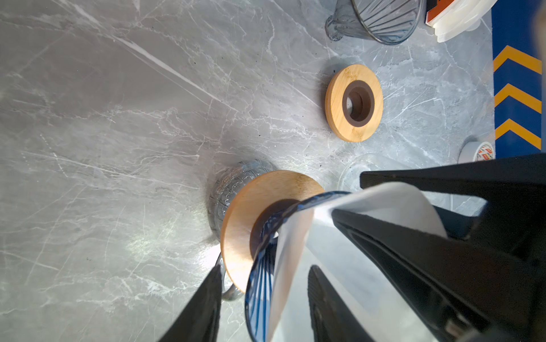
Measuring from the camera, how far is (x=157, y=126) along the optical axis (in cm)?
20.8

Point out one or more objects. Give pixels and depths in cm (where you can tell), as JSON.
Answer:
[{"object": "white paper coffee filter", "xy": [384, 198]}, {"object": "wooden collar", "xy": [251, 213], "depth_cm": 14.1}, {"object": "dripper", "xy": [259, 281]}]

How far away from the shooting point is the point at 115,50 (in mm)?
188

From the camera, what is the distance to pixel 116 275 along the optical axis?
20.9cm

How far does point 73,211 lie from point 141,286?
0.10m

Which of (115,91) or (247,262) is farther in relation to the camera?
(115,91)

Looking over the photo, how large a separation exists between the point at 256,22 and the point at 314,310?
0.896ft

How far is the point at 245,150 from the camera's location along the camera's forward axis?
0.808ft

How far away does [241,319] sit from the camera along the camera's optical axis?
0.27 meters

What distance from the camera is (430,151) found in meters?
0.39

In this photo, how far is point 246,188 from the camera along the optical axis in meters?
0.14

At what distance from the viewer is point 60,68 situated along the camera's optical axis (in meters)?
0.17

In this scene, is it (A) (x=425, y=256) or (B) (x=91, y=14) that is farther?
(B) (x=91, y=14)

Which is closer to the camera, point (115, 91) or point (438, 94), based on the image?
point (115, 91)

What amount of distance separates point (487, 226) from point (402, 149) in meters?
0.30

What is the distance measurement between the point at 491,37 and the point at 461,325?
62.9cm

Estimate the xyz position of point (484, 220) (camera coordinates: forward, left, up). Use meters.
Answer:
(0.097, -0.110, -0.025)

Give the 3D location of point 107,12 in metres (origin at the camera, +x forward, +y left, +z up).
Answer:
(0.183, 0.152, 0.139)
